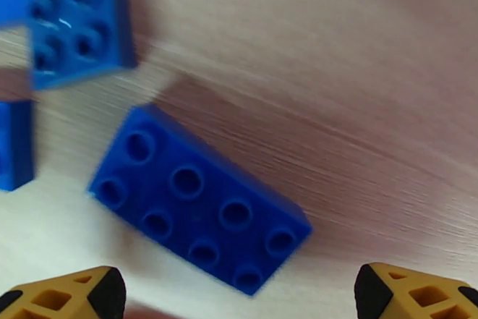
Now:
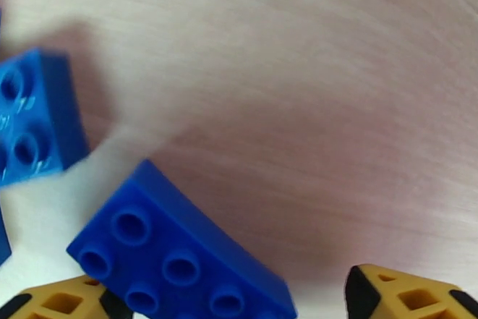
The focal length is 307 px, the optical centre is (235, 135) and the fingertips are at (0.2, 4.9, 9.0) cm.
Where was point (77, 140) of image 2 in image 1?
[128, 51]
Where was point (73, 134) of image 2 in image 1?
[126, 43]
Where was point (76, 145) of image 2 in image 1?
[127, 54]
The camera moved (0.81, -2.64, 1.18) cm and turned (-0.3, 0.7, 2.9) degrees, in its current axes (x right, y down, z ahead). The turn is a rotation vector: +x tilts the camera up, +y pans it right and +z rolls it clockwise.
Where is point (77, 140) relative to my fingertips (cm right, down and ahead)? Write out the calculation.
In image 1: (128, 51)
Lens distortion: too large to triangulate
Estimated depth ≈ 7.6 cm
Right of the camera ≈ -4.4 cm
Down from the camera ≈ 0.1 cm
From the fingertips = (right, down, depth) − fingertips = (-4.4, 0.1, 7.6) − (0.2, 4.9, 9.0) = (-4.6, -4.8, -1.4) cm
Would the fingertips close on that exact spot? no
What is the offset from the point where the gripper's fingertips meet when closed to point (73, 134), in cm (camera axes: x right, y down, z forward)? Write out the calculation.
In image 1: (126, 43)
Lens distortion: too large to triangulate
Estimated depth ≈ 7.4 cm
Right of the camera ≈ -4.4 cm
Down from the camera ≈ 0.0 cm
From the fingertips = (right, down, depth) − fingertips = (-4.4, 0.0, 7.4) − (0.2, 4.9, 9.0) = (-4.6, -4.9, -1.6) cm
Would the fingertips close on that exact spot? no
